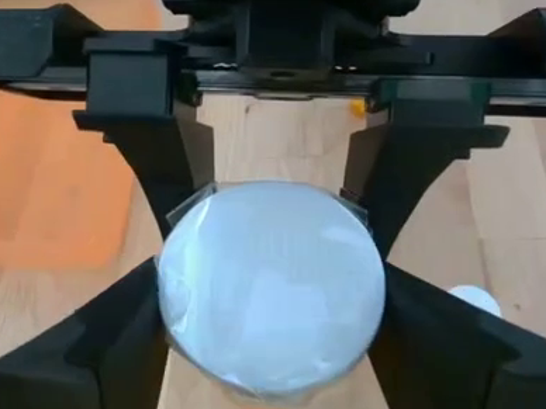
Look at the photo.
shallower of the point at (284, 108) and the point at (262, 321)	The point at (262, 321)
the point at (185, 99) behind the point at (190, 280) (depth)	4 cm
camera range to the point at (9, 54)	11 cm
